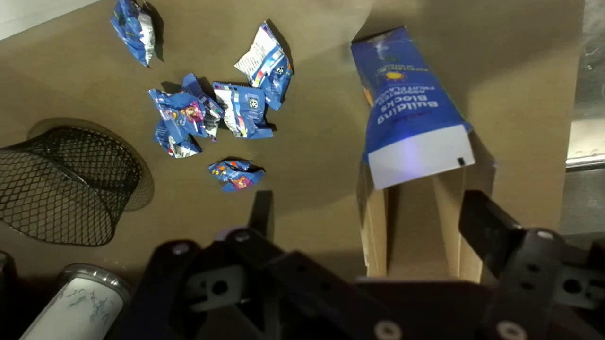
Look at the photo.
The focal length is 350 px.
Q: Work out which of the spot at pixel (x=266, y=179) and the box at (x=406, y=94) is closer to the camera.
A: The box at (x=406, y=94) is nearer the lens.
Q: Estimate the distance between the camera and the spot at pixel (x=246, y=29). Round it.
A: The camera is 38 centimetres from the spot at pixel (x=246, y=29).
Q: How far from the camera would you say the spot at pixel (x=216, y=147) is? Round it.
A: Depth: 49 centimetres.
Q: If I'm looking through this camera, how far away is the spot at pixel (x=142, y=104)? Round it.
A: Close to 47 centimetres.
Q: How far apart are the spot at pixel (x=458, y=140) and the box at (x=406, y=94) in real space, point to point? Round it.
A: Roughly 5 centimetres.
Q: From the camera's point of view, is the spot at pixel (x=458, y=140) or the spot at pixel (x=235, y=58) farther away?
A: My answer is the spot at pixel (x=235, y=58).
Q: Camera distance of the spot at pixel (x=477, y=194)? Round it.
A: About 15 centimetres from the camera.
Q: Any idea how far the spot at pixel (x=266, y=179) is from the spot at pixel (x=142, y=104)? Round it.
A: Straight line: 20 centimetres.
